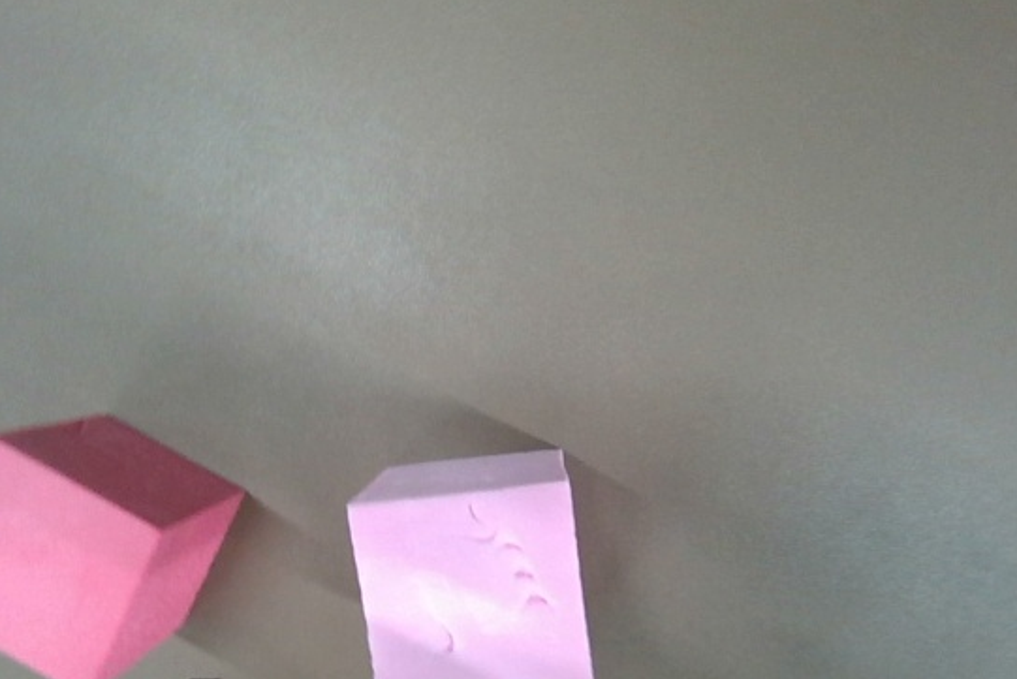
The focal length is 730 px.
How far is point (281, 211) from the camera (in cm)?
25.0
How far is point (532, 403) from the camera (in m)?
0.25
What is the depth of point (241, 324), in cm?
25.7
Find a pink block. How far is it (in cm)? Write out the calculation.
Pixel: (85, 535)
Edge pixels: (14, 657), (138, 431)
Apparent span = sqrt((138 - 14)**2 + (657 - 431)**2) = 258 px
Physical span ~ 8.2 cm
Distance = focal length * physical span / apparent span = 730 * 8.2 / 258 = 23.2 cm
